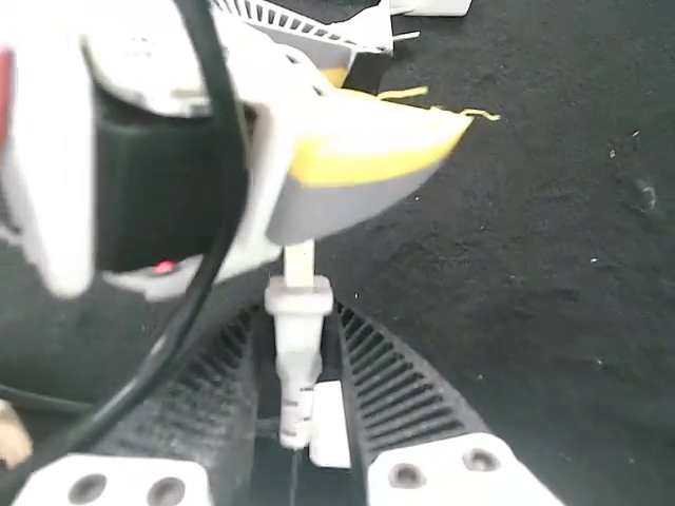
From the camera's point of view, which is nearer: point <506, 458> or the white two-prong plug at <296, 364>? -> point <506, 458>
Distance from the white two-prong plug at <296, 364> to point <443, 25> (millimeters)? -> 238
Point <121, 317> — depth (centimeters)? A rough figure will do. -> 19
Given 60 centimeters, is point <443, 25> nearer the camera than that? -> yes
